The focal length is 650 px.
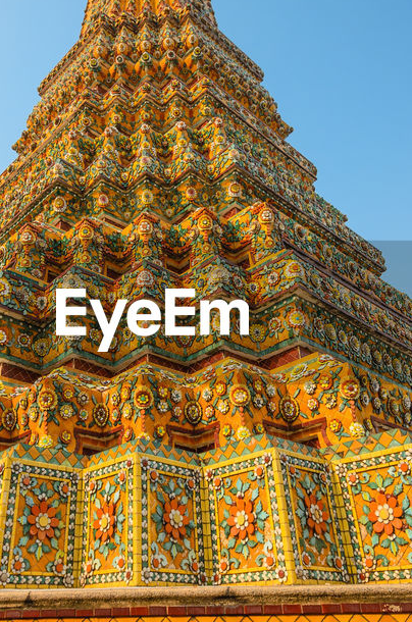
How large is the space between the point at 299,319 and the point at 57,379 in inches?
73.7

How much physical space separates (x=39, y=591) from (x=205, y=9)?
12.7 m

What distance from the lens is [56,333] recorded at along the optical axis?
5213 millimetres

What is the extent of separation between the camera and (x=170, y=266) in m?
6.04

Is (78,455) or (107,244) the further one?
(107,244)

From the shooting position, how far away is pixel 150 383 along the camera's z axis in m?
4.35

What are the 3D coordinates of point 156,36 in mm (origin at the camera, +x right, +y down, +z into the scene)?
(-791, -4302, 10212)

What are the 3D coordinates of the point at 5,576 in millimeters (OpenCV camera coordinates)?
(-1009, 1333, 3203)

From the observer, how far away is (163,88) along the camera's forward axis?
8.73m

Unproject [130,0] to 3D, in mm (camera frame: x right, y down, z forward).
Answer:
(-1368, -5527, 11566)

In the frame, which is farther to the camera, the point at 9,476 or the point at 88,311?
the point at 88,311

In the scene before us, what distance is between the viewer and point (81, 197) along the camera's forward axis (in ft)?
22.6

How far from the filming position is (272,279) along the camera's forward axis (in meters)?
5.49

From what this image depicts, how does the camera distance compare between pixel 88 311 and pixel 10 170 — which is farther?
pixel 10 170

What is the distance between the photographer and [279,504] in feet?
11.2

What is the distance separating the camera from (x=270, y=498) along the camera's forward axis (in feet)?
11.4

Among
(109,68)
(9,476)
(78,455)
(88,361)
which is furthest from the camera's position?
(109,68)

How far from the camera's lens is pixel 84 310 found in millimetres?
5302

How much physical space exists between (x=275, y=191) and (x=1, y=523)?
5.13 meters

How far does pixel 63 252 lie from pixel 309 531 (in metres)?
3.70

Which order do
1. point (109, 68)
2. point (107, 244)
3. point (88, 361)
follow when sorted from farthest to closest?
1. point (109, 68)
2. point (107, 244)
3. point (88, 361)

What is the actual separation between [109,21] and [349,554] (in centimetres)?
926

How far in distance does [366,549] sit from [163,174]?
4.45 metres
